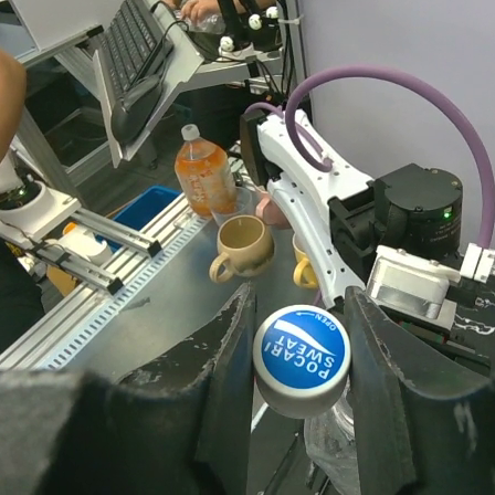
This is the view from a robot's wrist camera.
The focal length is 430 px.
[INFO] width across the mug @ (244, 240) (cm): 10.0
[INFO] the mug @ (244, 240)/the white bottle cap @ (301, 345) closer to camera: white bottle cap
